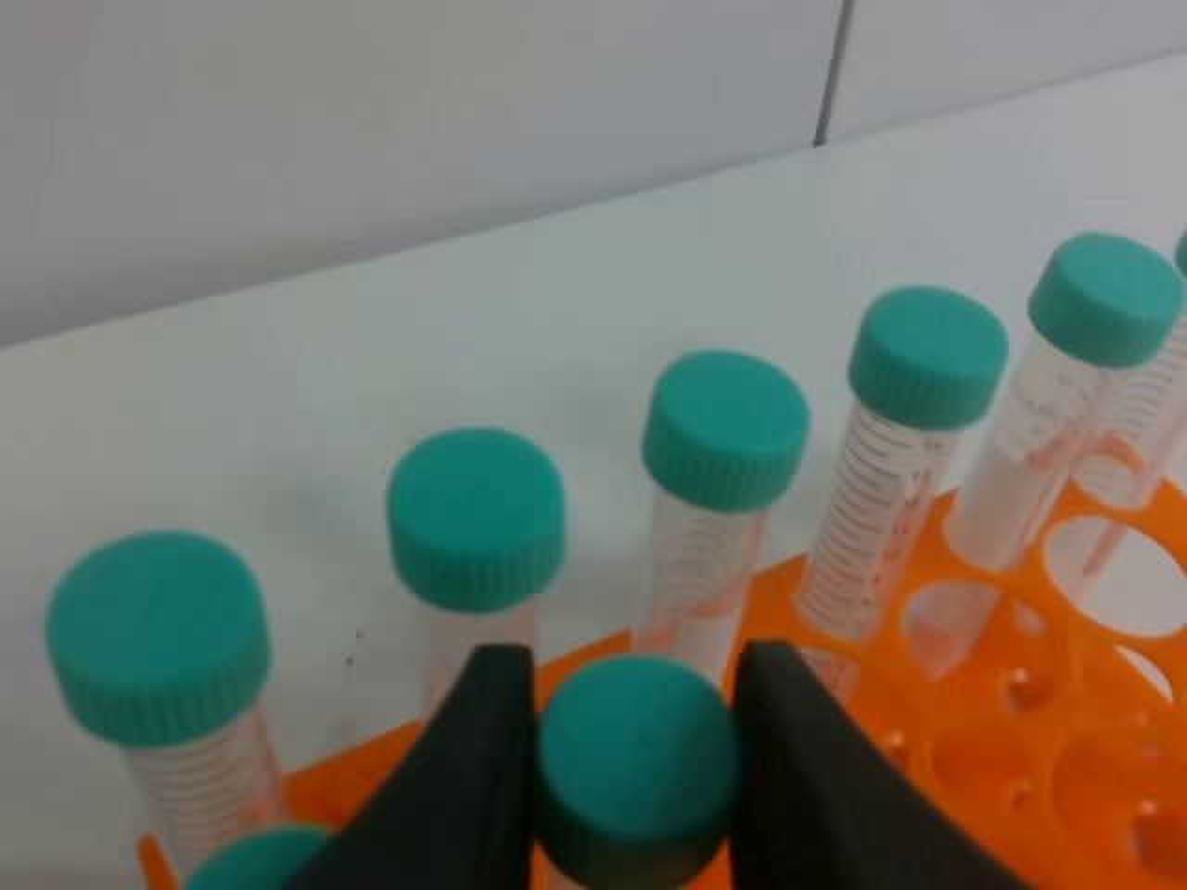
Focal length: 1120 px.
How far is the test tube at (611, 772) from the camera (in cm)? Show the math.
Physical size ≈ 1.8 cm
Edges: (540, 772), (737, 772)
Size in pixels = 737 - 540 = 197 px
Distance = focal length · physical size / size in pixels = 1120 · 1.8 / 197 = 10.2 cm
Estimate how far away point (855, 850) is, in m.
0.075
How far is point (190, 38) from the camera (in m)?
0.326
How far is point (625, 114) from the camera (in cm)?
42.7
